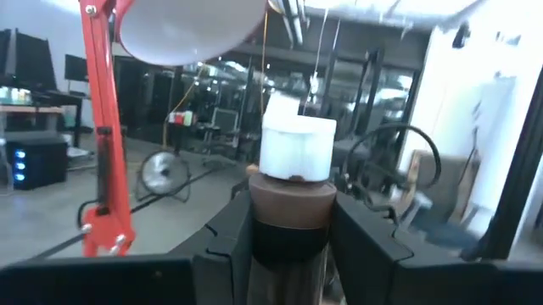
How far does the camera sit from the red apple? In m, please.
not visible
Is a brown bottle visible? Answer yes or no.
yes
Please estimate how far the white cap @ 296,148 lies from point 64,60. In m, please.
around 5.09 meters
